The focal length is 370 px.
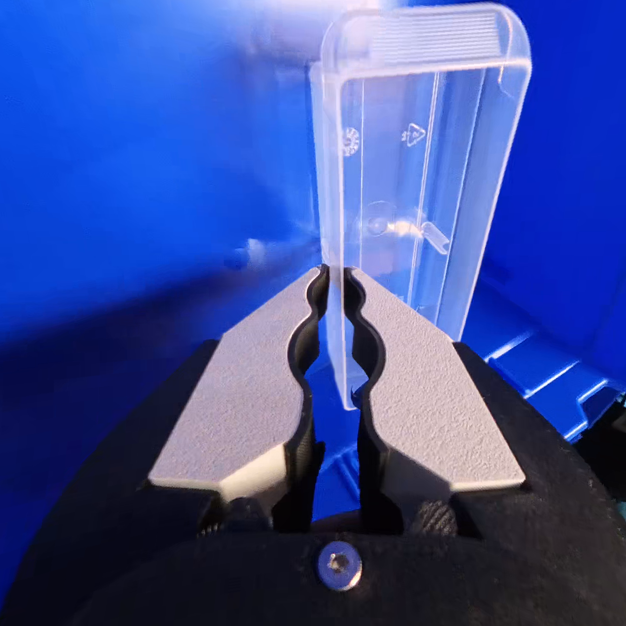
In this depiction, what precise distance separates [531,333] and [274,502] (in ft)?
0.617

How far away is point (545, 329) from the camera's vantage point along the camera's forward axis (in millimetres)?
204

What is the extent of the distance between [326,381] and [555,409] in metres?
0.118

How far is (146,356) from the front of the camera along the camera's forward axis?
0.530 ft

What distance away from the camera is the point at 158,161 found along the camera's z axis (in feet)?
0.392

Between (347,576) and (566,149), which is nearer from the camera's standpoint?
(347,576)

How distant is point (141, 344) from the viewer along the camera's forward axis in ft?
0.516

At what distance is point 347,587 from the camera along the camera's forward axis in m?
0.050

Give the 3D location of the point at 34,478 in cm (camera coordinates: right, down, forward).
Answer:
(-12.1, 7.3, 17.6)

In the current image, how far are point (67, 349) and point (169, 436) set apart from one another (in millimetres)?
95

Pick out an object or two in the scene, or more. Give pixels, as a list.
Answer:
- clear drawer (420, 171)

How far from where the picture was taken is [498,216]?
0.193 m

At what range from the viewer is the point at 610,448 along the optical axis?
4.628 feet

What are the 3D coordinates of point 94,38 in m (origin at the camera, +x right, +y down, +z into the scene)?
(-0.054, -0.068, 0.097)

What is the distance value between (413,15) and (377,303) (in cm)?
7.4

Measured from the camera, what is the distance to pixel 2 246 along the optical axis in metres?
0.117
